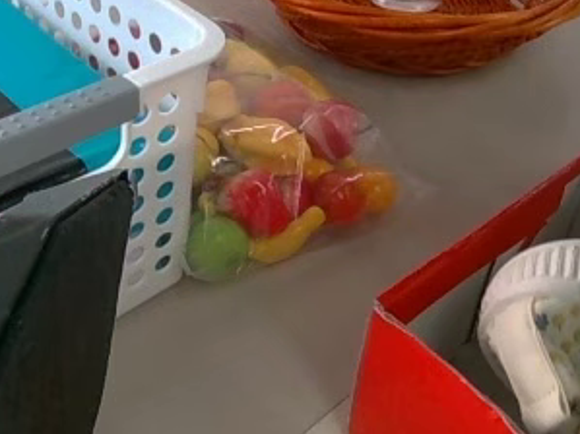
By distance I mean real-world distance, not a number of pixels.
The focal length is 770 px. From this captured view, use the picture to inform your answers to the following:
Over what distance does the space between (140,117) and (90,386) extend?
20.3 centimetres

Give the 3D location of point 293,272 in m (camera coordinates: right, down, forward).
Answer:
(0.002, 0.026, 0.373)

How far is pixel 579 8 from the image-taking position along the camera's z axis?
0.478 metres

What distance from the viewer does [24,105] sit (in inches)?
12.44

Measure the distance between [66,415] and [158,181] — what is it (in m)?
0.232

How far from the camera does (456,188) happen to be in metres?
0.428

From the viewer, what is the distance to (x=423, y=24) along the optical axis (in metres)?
0.435

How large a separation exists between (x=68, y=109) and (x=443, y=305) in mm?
152

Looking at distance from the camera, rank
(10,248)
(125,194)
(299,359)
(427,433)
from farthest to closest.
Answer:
(299,359)
(427,433)
(125,194)
(10,248)

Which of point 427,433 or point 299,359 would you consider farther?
point 299,359

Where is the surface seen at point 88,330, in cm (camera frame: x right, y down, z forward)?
(-2.2, 1.2, 8.6)

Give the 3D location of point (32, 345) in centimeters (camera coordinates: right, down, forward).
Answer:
(-2.3, 1.2, 7.0)

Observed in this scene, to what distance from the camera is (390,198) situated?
1.308ft

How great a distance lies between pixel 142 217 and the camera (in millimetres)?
315

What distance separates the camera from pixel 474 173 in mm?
440

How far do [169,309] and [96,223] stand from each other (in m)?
0.267

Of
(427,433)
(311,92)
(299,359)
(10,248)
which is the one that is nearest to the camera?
(10,248)

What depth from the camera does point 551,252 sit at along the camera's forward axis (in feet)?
0.902

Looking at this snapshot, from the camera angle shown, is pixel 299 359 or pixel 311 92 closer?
pixel 299 359

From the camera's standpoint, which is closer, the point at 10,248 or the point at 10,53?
the point at 10,248

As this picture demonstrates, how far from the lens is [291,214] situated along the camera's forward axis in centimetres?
36.1

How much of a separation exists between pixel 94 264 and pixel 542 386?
18.9 centimetres

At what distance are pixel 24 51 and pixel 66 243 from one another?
0.292 metres
